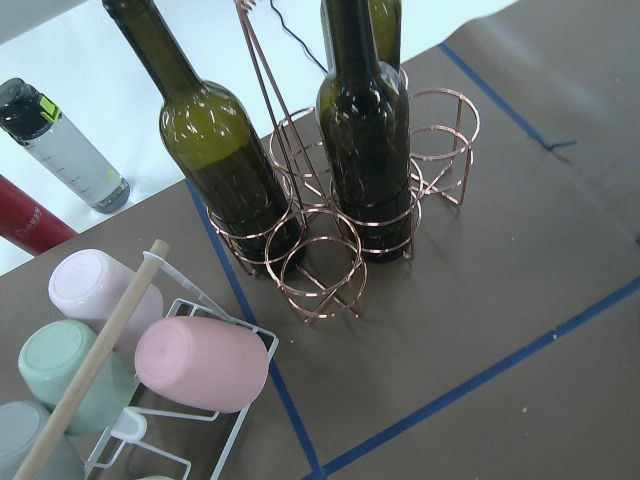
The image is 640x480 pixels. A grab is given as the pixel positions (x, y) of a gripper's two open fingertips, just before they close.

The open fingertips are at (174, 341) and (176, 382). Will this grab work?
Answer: No

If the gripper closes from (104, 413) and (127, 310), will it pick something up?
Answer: No

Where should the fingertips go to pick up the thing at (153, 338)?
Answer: [[162, 413], [224, 316]]

